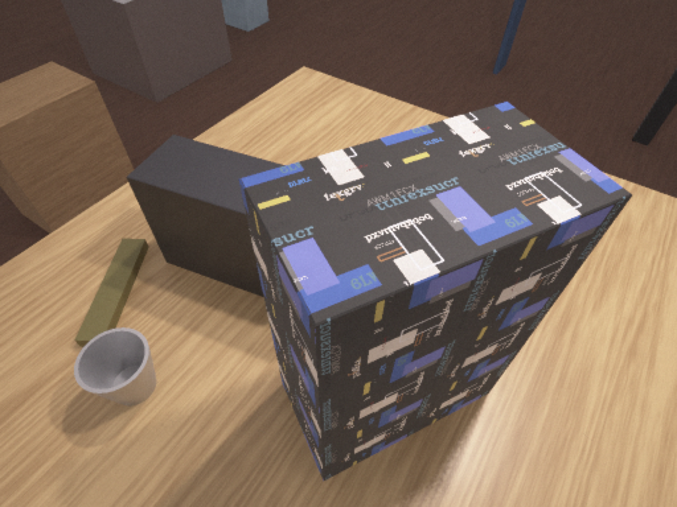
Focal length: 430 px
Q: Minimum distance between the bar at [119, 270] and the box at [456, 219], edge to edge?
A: 17.7 centimeters
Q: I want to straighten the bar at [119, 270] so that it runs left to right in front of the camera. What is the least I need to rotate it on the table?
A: 88°
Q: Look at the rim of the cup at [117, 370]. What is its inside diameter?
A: 5.2 centimeters
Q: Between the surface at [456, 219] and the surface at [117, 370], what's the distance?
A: 34.4 centimeters
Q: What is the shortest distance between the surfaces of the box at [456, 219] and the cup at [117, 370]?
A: 10.5 centimeters
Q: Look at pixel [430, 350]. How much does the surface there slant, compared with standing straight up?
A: 0°
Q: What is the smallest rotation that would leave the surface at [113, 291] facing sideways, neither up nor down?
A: 90°
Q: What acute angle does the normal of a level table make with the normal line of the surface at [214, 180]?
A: 0°
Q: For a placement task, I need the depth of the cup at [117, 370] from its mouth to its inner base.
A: 4.7 centimeters
